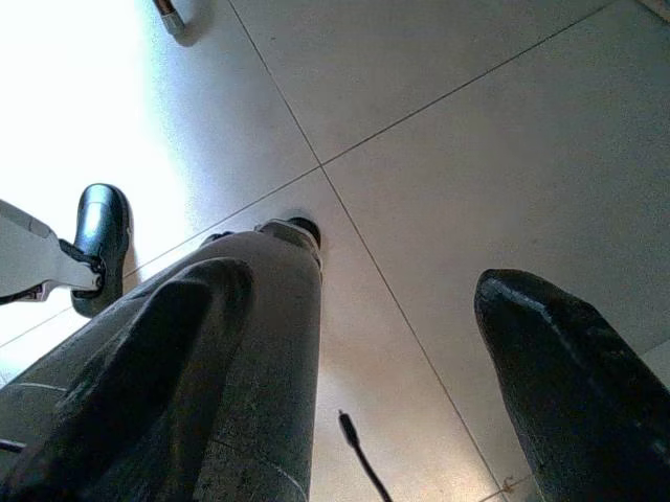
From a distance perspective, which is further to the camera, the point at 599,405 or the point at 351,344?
the point at 351,344

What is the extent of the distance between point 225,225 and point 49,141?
0.283 metres

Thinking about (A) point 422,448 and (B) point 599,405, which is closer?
(B) point 599,405

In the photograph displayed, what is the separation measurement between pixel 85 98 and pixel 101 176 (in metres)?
0.111

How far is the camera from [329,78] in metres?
0.601

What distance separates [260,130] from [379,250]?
243mm

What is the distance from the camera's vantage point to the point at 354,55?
59.9 centimetres

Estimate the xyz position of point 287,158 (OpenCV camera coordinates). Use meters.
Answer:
(-0.069, -0.126, 0.610)

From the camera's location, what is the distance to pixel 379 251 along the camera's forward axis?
0.615m

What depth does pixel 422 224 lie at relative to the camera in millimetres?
615

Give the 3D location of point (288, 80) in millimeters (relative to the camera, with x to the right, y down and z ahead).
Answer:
(-67, -236, 601)

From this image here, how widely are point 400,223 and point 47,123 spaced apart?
20.75 inches

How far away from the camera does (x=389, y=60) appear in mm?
601

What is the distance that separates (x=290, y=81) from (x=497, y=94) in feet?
0.976

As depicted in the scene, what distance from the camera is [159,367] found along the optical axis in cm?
6.4

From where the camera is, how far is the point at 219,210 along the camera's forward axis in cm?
60.6

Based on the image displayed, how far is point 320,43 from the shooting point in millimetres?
597

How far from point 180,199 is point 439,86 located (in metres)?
0.403

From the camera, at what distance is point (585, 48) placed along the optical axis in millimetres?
607

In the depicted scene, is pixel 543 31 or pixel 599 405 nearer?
pixel 599 405

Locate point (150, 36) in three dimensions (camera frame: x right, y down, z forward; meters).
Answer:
(-0.261, -0.297, 0.596)
